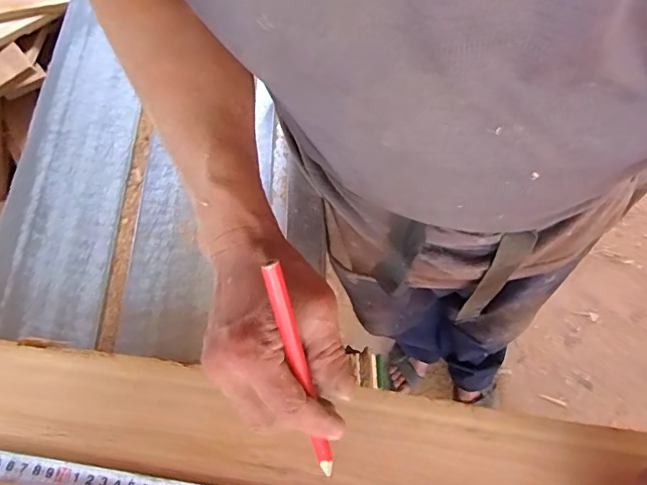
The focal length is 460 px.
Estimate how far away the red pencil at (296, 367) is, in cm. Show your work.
Edges: (269, 262), (328, 476)
Actual size across the view: about 13.6 cm
Size in pixels = sqrt((328 - 269)^2 + (476 - 262)^2) = 222 px
Depth = focal length * actual size / size in pixels = 460 * 13.6 / 222 = 28.2 cm
